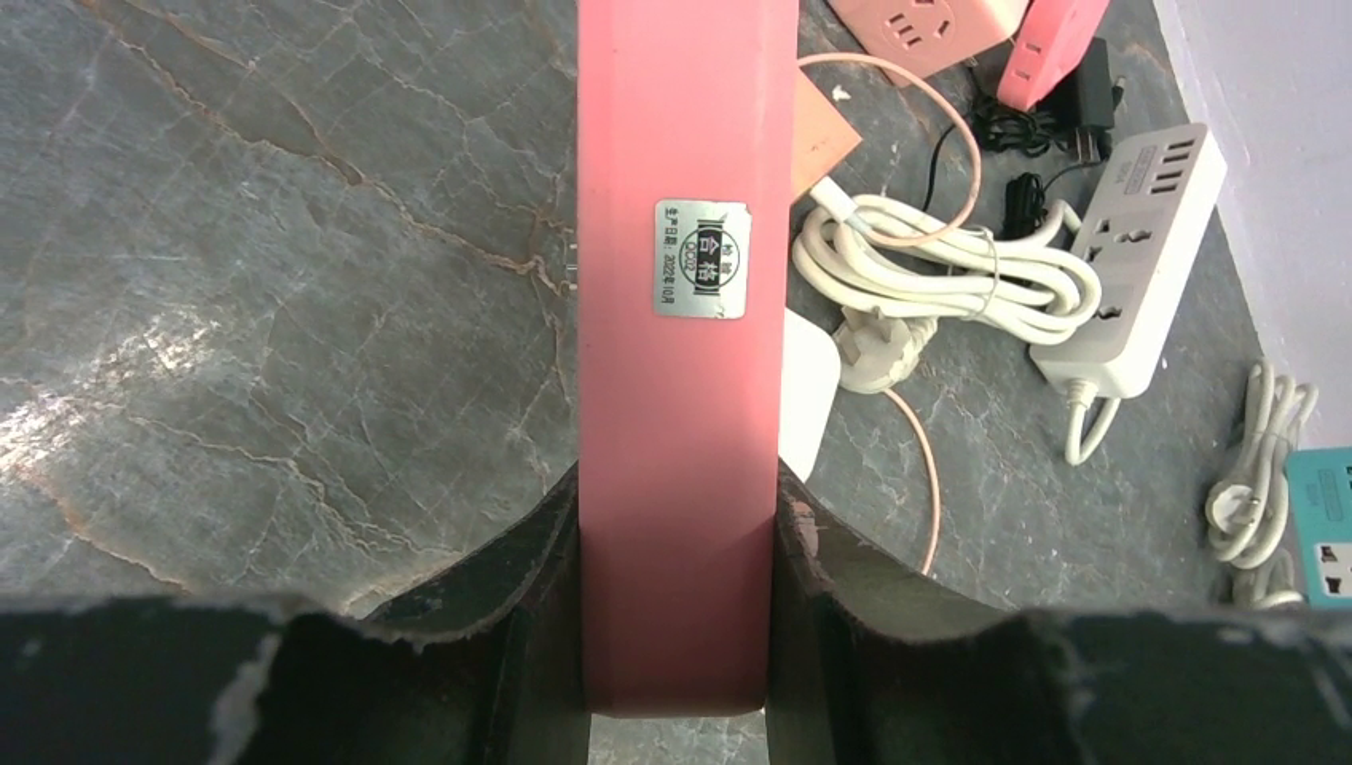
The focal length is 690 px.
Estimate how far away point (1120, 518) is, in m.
0.422
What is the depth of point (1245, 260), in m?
0.542
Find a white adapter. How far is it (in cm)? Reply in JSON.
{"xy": [1151, 203], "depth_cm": 36.1}
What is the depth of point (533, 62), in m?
0.219
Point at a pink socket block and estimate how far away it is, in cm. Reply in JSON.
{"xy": [1057, 31], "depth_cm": 30.1}
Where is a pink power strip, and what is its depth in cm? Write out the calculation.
Position in the image: (687, 70)
Edge pixels: (581, 356), (780, 358)
Span in the image = √((780 - 581)² + (358 - 356)²) = 199 px
Real span ≈ 2.9 cm
Distance from the camera = focal length · real span / span in the image = 690 · 2.9 / 199 = 10.1 cm
